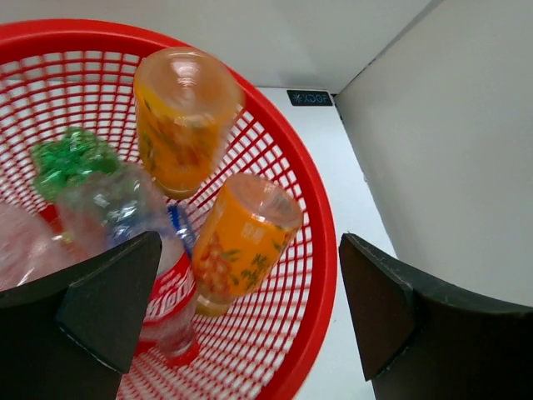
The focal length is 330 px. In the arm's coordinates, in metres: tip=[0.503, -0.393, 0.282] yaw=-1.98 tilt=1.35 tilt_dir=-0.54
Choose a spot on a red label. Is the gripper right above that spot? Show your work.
Red label: at (175, 287)
Where the gripper would land: (176, 279)
Offset right in the image ≈ 0.000 m
Offset up in the image ≈ -0.005 m
Image right, in the arm's axes = (cos(yaw), sin(yaw)) = (cos(-1.98), sin(-1.98)) = (-0.398, -0.917)
Image up, in the arm's axes = (-sin(yaw), cos(yaw)) = (0.917, -0.398)
Move = offset right × image right + offset up × image up = 0.000 × (-0.398, -0.917) + (-0.005) × (0.917, -0.398) = (-0.005, 0.002) m
New position = tip + move = (0.503, -0.393) + (-0.005, 0.002) = (0.498, -0.391) m
Distance to move = √((-0.005)² + 0.002²) = 0.005 m
Lined up (within 0.02 m)? 0.005 < 0.02, so yes
